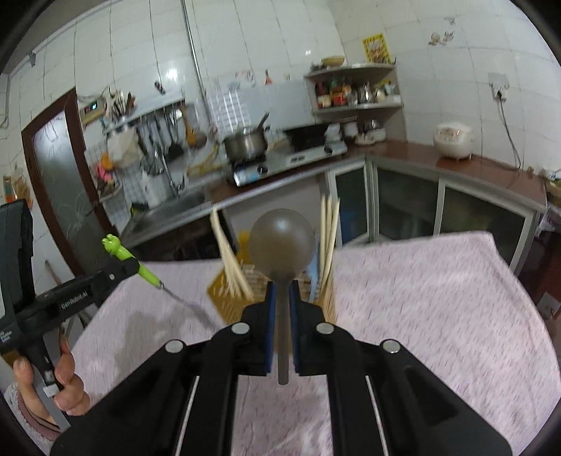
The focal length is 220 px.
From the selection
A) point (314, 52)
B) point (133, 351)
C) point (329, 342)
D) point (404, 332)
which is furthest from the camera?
point (314, 52)

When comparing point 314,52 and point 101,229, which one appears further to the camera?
point 314,52

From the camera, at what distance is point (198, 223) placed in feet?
3.41

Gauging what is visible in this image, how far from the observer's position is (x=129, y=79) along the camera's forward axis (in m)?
0.91

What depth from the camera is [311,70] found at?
1.37 m

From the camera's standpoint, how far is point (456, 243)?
1.228ft

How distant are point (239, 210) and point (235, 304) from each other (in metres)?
0.84

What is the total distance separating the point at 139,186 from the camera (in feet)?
4.04

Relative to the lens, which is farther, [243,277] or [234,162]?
[234,162]

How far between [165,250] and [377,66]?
6.026 feet

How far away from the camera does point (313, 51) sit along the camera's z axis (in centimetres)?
135.6

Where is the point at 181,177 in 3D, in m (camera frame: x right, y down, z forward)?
(-0.670, -0.355, 1.304)

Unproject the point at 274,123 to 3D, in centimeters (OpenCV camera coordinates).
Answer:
(-5.2, -80.1, 148.9)

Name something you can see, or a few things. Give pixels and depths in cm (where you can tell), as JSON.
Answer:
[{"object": "yellow utensil holder", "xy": [224, 298], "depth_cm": 24.9}, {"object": "counter", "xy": [438, 298], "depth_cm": 28.5}, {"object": "grey spoon", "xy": [281, 246]}]

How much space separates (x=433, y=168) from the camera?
811 millimetres

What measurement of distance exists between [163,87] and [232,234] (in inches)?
43.98

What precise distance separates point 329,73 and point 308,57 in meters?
0.29

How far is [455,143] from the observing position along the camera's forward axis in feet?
2.57
